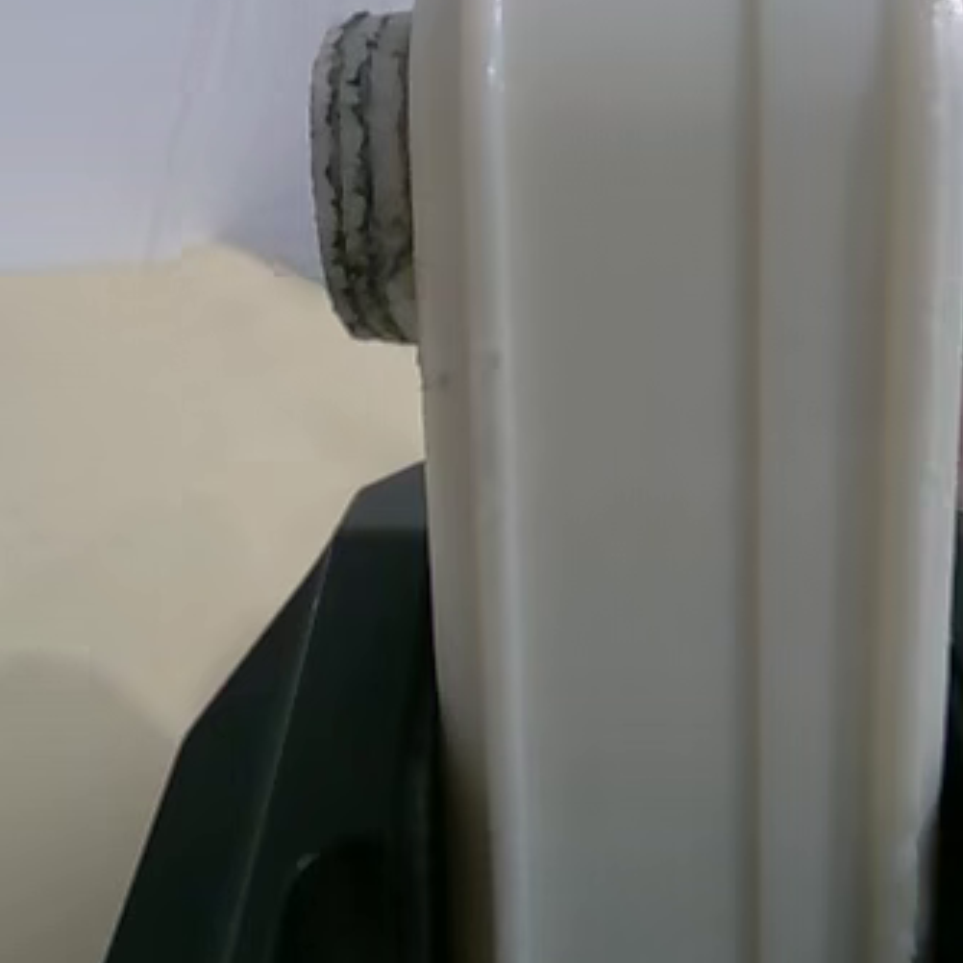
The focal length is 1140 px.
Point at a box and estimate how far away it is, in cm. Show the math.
Location: (696, 471)
Edges: (427, 499), (958, 479)
Size in pixels = sqrt((958 - 427)**2 + (499 - 479)**2) = 531 px
True size ~ 2.9 cm
Distance = focal length * true size / size in pixels = 1140 * 2.9 / 531 = 6.2 cm
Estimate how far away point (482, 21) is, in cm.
6.1
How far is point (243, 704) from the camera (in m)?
0.06
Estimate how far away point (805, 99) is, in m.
0.06
